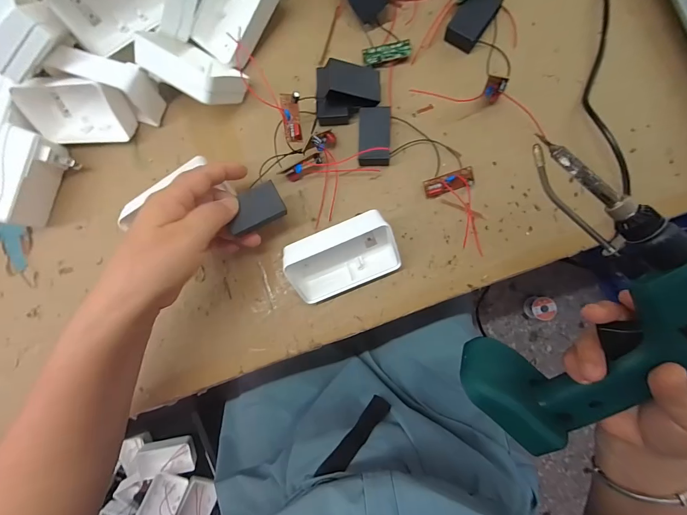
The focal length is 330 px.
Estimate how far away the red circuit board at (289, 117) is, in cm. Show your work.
Edge pixels: (289, 94), (292, 142)
Physical size ≈ 4.1 cm
Size in pixels = √((292 − 289)² + (142 − 94)²) = 48 px
Distance from the camera = focal length × physical size / size in pixels = 330 × 4.1 / 48 = 28.2 cm
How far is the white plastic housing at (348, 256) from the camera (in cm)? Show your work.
Edge pixels: (288, 281), (394, 235)
Physical size ≈ 9.6 cm
Size in pixels = √((394 − 288)² + (281 − 235)²) = 116 px
Distance from the camera = focal length × physical size / size in pixels = 330 × 9.6 / 116 = 27.3 cm
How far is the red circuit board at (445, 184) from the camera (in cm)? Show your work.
Edge pixels: (424, 191), (473, 175)
Physical size ≈ 4.6 cm
Size in pixels = √((473 − 424)² + (191 − 175)²) = 52 px
Distance from the camera = focal length × physical size / size in pixels = 330 × 4.6 / 52 = 29.2 cm
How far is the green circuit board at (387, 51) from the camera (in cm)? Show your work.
Edge pixels: (362, 59), (412, 48)
Physical size ≈ 4.7 cm
Size in pixels = √((412 − 362)² + (59 − 48)²) = 51 px
Distance from the camera = focal length × physical size / size in pixels = 330 × 4.7 / 51 = 30.4 cm
